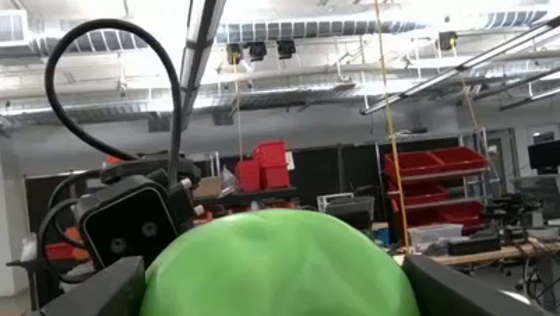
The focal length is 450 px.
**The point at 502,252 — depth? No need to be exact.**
94 in

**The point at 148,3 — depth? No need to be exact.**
149 in

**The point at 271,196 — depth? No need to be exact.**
90 in

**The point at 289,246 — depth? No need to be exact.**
4 in

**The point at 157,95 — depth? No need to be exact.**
191 in

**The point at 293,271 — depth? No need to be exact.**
3 in

